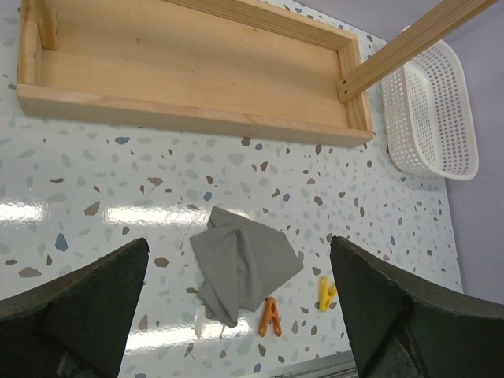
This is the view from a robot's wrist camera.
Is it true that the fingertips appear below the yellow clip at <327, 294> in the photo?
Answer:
No.
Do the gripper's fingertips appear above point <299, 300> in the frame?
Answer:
Yes.
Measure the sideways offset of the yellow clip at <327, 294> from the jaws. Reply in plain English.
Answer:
The sideways correction needed to align the end effector with the yellow clip at <327, 294> is 13.2 cm right.
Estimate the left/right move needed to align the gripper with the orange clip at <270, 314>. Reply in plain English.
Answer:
The lateral shift required before the jaws line up with the orange clip at <270, 314> is 2.9 cm right.
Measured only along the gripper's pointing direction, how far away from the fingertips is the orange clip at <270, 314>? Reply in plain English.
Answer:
The gripper's remaining advance to be level with the orange clip at <270, 314> is 9.1 cm.
